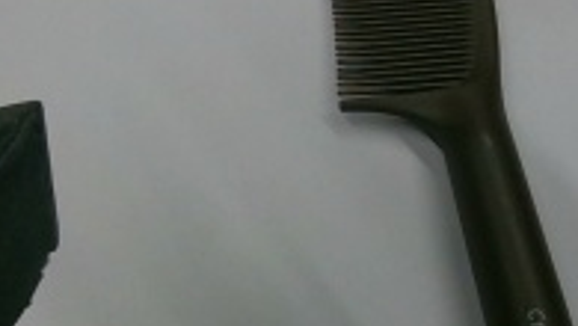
(1) closer one? the surface at (247,72) / the surface at (114,259)
Answer in JSON.
Solution: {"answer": "surface at (114,259)"}
(2) Can you tell me which is farther away, the surface at (291,318) or the surface at (75,66)? Answer in JSON.
Solution: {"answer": "surface at (75,66)"}
(3) Estimate depth: the surface at (529,137). Use m. Answer in JSON.
Solution: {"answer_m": 0.179}
(4) I need to know: is the surface at (481,51) over 0.24 metres from the camera? Answer in JSON.
Solution: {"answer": false}
